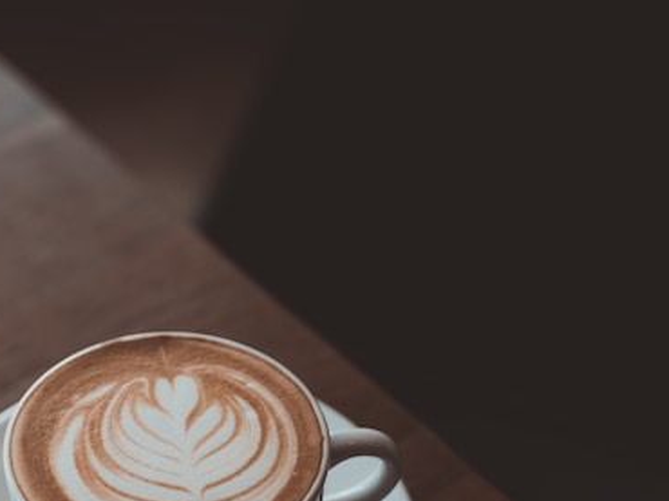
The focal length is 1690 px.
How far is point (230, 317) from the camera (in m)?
0.618
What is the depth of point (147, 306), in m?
0.622
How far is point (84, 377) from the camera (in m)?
0.526
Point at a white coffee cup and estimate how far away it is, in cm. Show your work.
Position in the image: (178, 476)
Opposite edges: (8, 480), (398, 469)
Apparent span = √((398 − 8)² + (480 − 469)²) = 390 px
Actual span ≈ 11.5 cm
Distance from the camera = focal length × actual span ÷ apparent span = 1690 × 11.5 ÷ 390 = 49.8 cm
